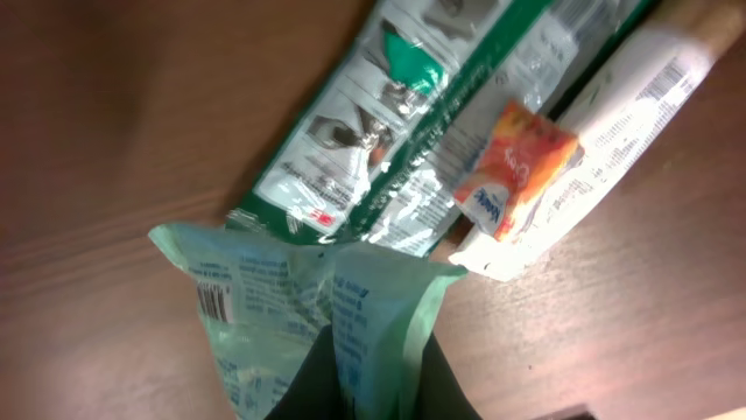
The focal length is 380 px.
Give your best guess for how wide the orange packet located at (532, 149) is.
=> 1.7 inches.
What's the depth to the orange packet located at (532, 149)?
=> 8.4 inches.
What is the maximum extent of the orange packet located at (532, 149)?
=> 2.9 inches.
